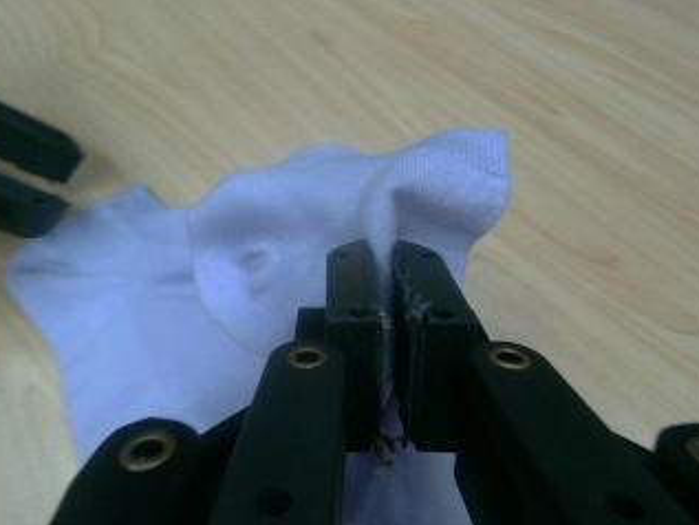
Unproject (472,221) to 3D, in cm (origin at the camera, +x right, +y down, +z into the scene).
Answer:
(2.7, -0.9, 10.5)

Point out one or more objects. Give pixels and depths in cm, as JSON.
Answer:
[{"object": "top sock", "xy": [329, 219], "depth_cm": 10.8}]

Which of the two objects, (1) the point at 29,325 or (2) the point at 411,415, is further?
(1) the point at 29,325

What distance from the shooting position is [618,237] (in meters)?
0.227

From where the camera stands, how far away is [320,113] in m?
0.260

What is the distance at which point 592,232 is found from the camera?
22.8cm

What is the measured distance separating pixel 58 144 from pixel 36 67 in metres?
0.112

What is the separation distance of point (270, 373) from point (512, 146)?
0.223m

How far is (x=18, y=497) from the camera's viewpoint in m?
0.161

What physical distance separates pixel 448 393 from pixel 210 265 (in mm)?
69

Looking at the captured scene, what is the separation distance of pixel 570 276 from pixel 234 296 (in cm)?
16.1

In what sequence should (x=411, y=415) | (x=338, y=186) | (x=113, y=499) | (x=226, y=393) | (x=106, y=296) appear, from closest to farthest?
(x=113, y=499), (x=411, y=415), (x=338, y=186), (x=226, y=393), (x=106, y=296)

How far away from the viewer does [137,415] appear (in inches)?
6.70

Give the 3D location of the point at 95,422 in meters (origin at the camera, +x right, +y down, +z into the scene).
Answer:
(-0.091, 0.057, 0.168)

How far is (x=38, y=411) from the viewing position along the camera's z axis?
175mm

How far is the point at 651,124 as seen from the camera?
266 millimetres

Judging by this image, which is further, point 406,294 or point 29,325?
point 29,325

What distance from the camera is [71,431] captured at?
0.172 metres
